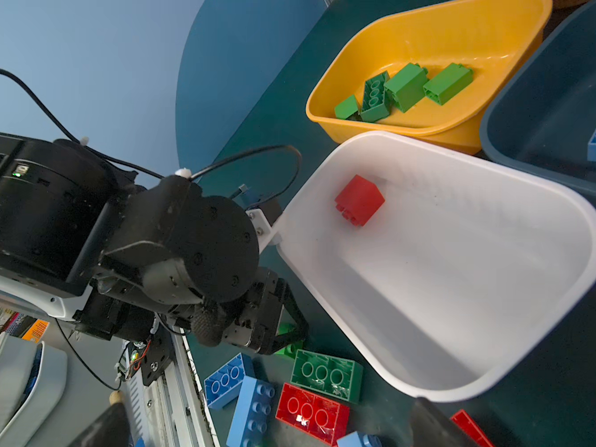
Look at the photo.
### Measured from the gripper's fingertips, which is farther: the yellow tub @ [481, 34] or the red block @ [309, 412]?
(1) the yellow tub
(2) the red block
(1)

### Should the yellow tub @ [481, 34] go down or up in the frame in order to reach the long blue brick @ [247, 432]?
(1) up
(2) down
(2)

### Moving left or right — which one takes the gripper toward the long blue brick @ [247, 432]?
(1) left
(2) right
(1)

